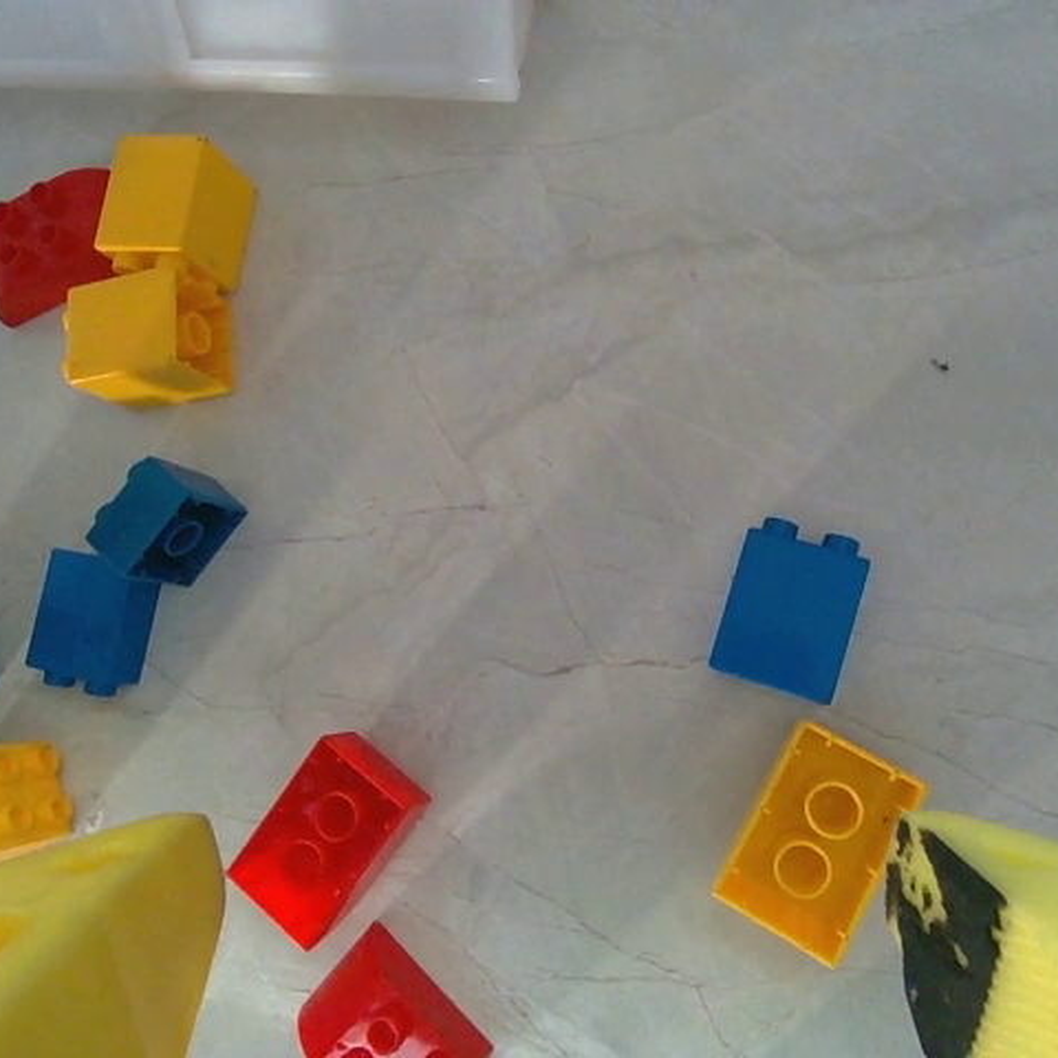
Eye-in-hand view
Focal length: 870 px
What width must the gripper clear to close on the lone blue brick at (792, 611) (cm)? 3.1 cm
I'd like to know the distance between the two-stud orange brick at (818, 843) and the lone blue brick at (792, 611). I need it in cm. 5.6 cm
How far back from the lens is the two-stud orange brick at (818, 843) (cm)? 20.6 cm
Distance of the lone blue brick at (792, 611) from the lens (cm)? 22.0 cm
